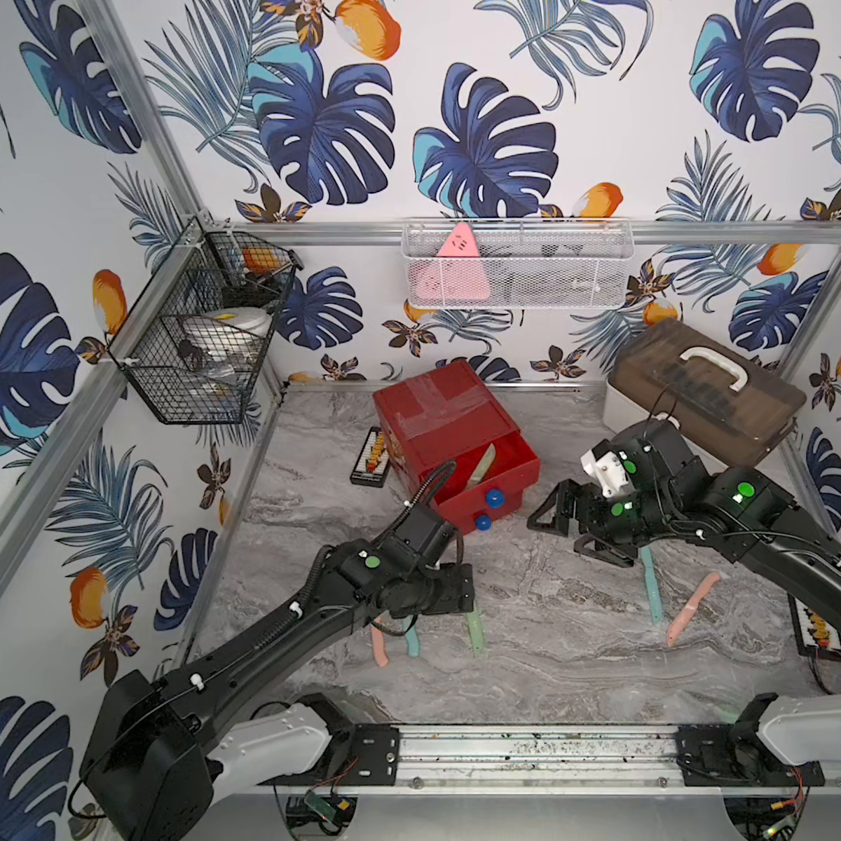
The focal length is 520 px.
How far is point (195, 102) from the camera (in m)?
0.801
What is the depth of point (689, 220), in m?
0.952
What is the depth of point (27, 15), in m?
0.618
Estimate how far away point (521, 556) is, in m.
0.967
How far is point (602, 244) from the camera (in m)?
0.950
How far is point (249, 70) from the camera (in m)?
0.765
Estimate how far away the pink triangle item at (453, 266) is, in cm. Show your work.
Physical size ≈ 11.6 cm
Edges: (453, 231), (453, 301)
Size in the image = 301 - 231 = 70 px
Distance from the camera = focal length × physical size / size in the image = 520 × 11.6 / 70 = 86.2 cm
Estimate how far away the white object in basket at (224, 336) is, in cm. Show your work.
Physical size ≈ 12.8 cm
Edges: (183, 336), (266, 336)
Size in the image = 266 - 183 = 83 px
Distance from the camera = focal length × physical size / size in the image = 520 × 12.8 / 83 = 80.2 cm
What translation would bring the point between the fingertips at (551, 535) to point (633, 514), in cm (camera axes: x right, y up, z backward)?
7.9, 4.3, 11.4
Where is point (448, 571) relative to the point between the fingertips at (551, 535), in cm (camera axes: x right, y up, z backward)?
-14.1, -5.4, -2.5
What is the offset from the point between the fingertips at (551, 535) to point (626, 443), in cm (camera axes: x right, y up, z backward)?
6.1, 12.2, 15.7
